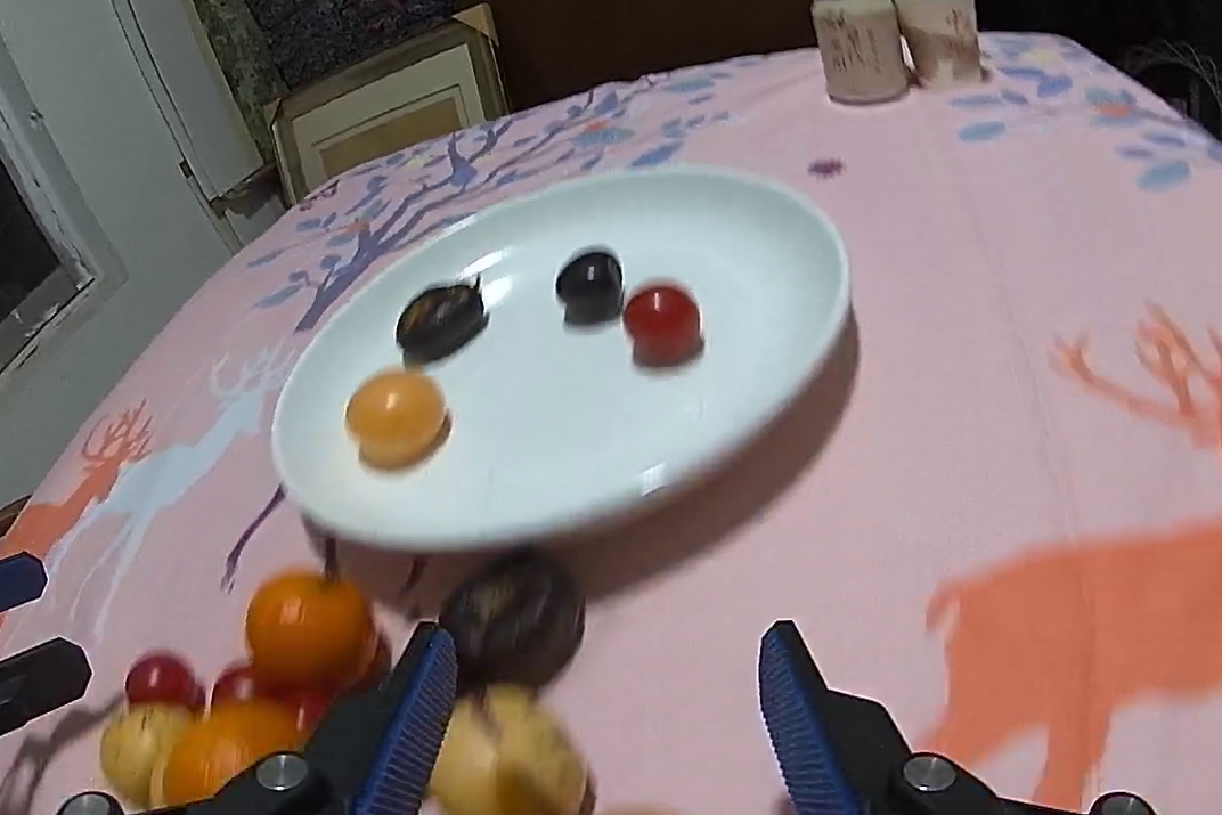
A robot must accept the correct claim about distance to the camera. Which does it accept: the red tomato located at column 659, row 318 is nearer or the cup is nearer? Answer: the red tomato is nearer
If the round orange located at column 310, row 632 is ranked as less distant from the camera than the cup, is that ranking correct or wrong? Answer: correct
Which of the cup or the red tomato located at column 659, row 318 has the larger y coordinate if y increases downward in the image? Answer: the red tomato
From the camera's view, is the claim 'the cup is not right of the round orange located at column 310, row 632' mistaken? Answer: yes
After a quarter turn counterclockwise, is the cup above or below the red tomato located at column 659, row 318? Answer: above
